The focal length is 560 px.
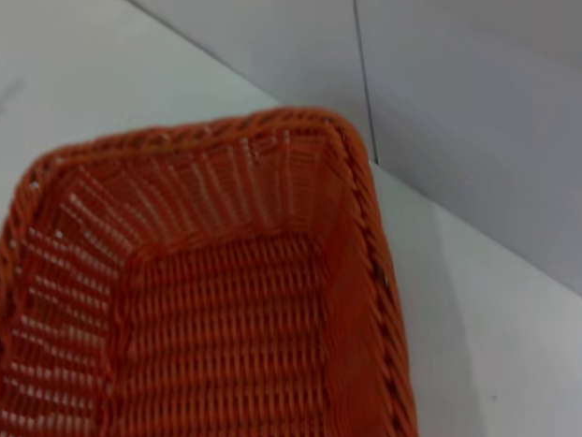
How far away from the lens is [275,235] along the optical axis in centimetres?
41.0

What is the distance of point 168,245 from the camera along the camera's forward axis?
0.416 meters

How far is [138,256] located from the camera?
0.415 metres

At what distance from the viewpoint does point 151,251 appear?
416 millimetres

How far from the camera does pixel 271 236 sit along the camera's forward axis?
41.0cm

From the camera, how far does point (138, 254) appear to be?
16.35 inches

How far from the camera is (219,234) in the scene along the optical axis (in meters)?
0.411

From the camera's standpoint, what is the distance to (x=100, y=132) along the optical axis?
495 mm
